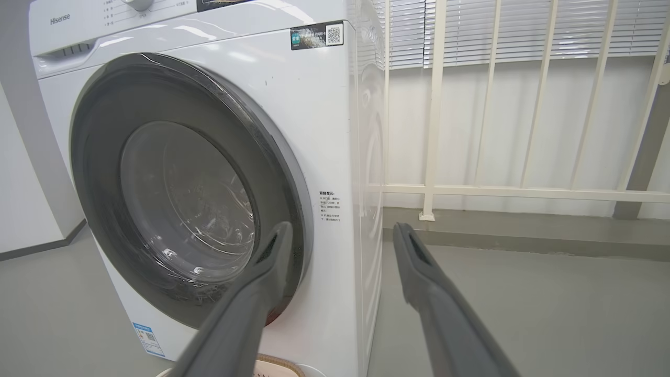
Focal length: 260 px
<question>In three-dimensional space, how far apart are the low step at (523, 230) and the surface at (158, 130)? Use m.</question>
<answer>1.431 m</answer>
<question>Work out how far the door at (177, 199) is from the surface at (543, 141). Use m.</question>
<answer>1.500 m</answer>
<question>Is the low step at (523, 230) more than 0.6 m from where the picture was taken?</question>
<answer>yep</answer>
<question>Is the door at (177, 199) or the surface at (543, 141) the nearer one?</question>
<answer>the door at (177, 199)</answer>
<question>Which of the two, the surface at (118, 186) or the surface at (508, 91), is further from the camera?</question>
<answer>the surface at (508, 91)</answer>
<question>Of the surface at (565, 47) and the surface at (158, 130), which lies nearer to the camera?</question>
<answer>the surface at (158, 130)</answer>
<question>the depth at the surface at (328, 268)? Use m.</question>
<answer>0.431 m</answer>
